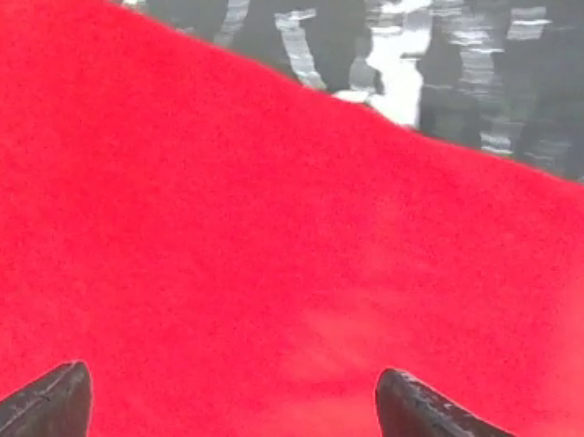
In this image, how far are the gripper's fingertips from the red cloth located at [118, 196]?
About 151 mm.
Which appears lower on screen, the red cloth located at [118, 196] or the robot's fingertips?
The robot's fingertips.
